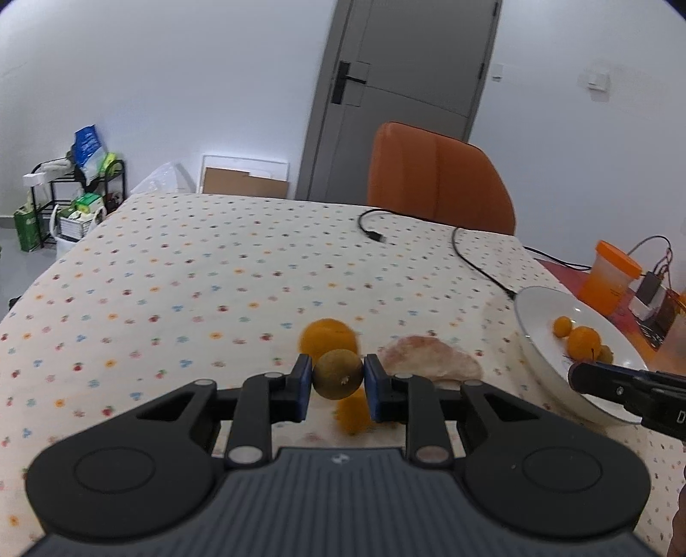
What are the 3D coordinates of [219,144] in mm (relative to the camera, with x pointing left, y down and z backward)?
(632, -729, -1456)

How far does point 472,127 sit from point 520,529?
192.2cm

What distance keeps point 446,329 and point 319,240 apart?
0.187 meters

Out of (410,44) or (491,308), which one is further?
(410,44)

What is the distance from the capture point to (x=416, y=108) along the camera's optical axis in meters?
1.477

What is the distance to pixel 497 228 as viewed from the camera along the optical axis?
2.445ft

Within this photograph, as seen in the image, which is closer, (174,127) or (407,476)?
(407,476)

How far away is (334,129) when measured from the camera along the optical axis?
1495 mm

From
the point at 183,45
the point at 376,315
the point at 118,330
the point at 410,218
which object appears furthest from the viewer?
the point at 183,45

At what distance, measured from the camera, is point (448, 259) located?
0.423 m

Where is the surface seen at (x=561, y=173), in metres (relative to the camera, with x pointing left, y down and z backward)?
(-0.849, -0.431, -0.963)

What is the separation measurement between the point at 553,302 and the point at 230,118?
1597 mm

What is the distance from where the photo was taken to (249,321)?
239 millimetres

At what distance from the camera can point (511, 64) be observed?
116.2 centimetres

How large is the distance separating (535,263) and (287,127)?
1385 millimetres

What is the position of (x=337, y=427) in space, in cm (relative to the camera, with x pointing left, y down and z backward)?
(0.2, 8.5, -17.8)

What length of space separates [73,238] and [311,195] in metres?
1.279

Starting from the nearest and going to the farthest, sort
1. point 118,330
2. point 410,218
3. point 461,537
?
point 461,537 < point 118,330 < point 410,218

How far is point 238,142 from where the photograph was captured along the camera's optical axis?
4.826 feet

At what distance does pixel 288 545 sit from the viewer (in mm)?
36

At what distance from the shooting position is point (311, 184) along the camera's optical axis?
163.8cm

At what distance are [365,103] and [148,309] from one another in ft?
5.146
